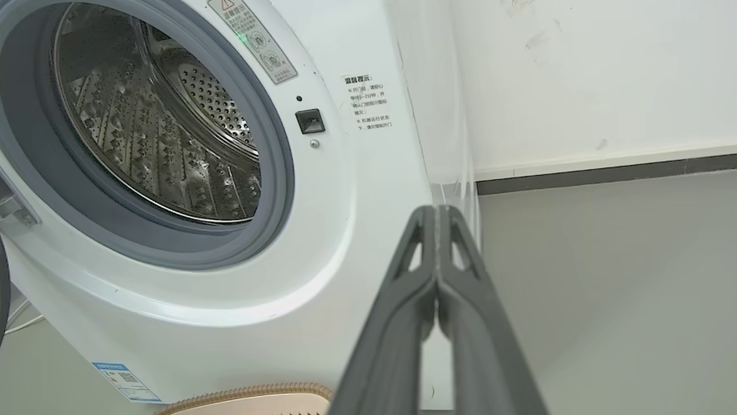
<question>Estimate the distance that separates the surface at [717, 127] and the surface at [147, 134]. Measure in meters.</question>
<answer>1.181 m</answer>
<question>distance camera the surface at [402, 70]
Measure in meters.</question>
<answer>0.317 m</answer>
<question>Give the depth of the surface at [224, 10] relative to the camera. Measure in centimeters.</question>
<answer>34.2 cm</answer>
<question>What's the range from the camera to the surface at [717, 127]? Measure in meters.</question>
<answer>0.807 m</answer>
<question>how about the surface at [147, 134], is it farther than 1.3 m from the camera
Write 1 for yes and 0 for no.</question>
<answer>0</answer>
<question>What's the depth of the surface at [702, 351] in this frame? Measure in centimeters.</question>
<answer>55.4 cm</answer>
